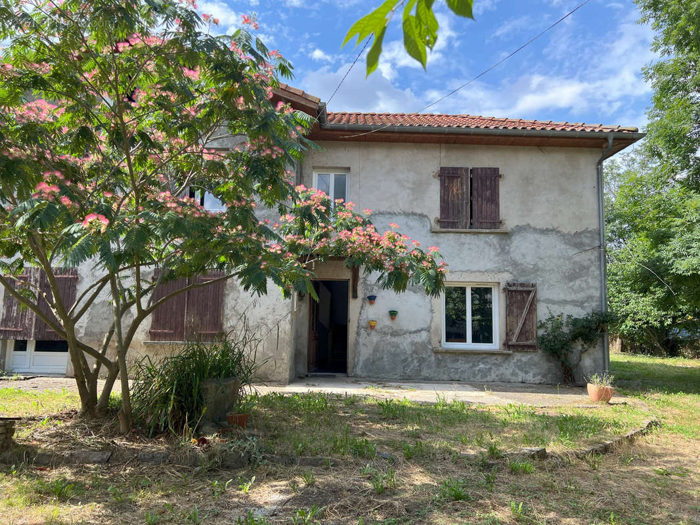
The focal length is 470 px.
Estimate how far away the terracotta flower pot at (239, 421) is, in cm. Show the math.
Opposite edges: (226, 420), (248, 420)
Real span ≈ 22.7 cm
Span in pixels = 248 − 226 = 22 px
Depth = focal length × real span ÷ span in pixels = 470 × 22.7 ÷ 22 = 485.0 cm
